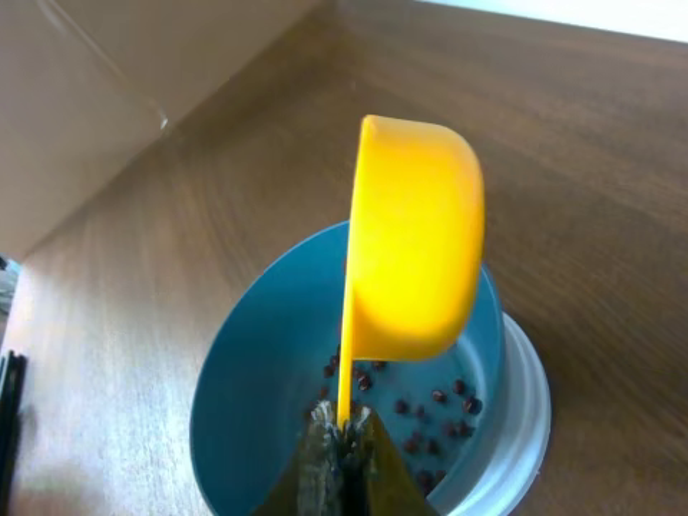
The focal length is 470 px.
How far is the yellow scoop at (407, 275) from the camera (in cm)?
10.9
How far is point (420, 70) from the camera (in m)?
0.55
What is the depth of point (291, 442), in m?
0.27
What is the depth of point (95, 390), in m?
0.50
